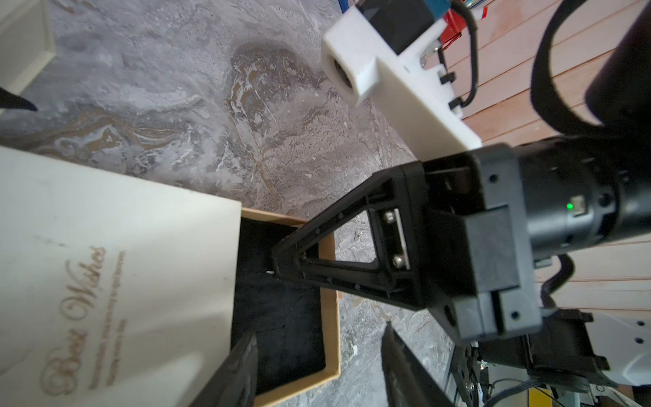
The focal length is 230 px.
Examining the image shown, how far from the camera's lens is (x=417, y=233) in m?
0.099

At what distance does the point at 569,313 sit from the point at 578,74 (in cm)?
41.8

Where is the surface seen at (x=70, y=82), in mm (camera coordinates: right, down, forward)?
(-116, -55, 106)

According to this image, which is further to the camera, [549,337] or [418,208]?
[549,337]

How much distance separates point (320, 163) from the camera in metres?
0.214

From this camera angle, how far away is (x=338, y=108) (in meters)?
0.255

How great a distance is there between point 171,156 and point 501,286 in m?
0.162

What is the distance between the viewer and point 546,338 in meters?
0.299

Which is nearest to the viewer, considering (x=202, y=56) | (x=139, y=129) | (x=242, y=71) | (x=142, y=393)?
(x=142, y=393)

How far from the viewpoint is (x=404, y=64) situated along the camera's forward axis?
9.7 cm

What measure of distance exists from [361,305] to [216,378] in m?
0.164

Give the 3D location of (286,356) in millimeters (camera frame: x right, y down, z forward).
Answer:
(-18, 78, 128)

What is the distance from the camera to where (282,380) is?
4.86 inches

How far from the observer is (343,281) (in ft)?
0.378

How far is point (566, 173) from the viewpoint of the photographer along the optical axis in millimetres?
92

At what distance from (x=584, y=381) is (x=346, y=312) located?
13.09 inches

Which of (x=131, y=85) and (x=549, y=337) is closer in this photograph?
(x=131, y=85)

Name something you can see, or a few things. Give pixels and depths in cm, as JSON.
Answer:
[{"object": "earring", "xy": [270, 272], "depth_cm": 13.3}, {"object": "tan drawer", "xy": [329, 317], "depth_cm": 14.9}, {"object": "cream sleeve", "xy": [123, 264], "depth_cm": 7.9}]
